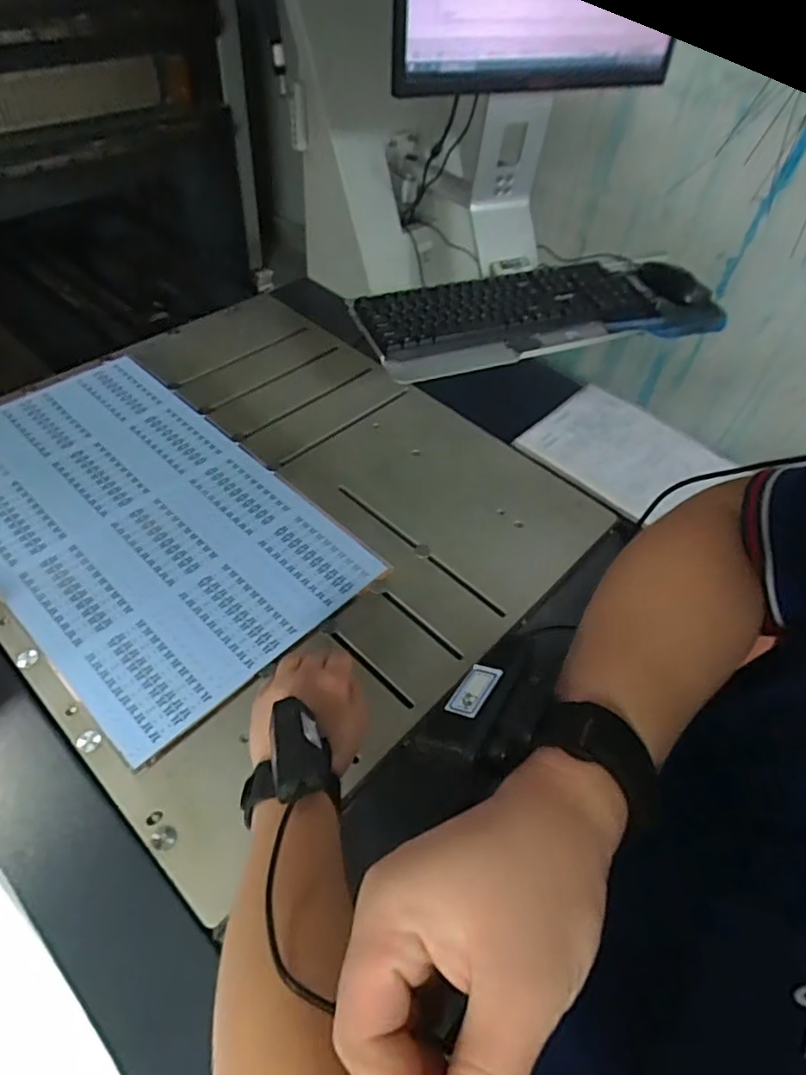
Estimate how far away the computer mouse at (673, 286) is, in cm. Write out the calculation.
Endpoints: (637, 266), (708, 300)
True size ≈ 12.5 cm
Size in the image = √((708 − 637)² + (300 − 266)²) = 79 px
Focal length ≈ 600 px
Depth = focal length × true size / size in the image = 600 × 12.5 / 79 = 94.9 cm
